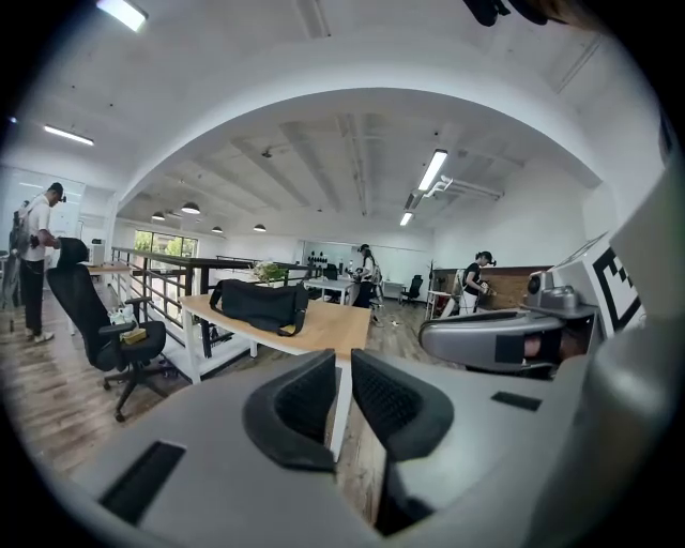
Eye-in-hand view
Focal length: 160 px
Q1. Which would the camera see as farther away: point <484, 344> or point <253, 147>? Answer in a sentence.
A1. Point <253, 147> is deeper.

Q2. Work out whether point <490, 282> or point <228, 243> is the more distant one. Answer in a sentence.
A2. Point <228, 243> is farther.

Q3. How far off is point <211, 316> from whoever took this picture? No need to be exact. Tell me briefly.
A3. 0.7 m.

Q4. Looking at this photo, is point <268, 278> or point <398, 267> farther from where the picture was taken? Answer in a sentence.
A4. That's point <398, 267>.

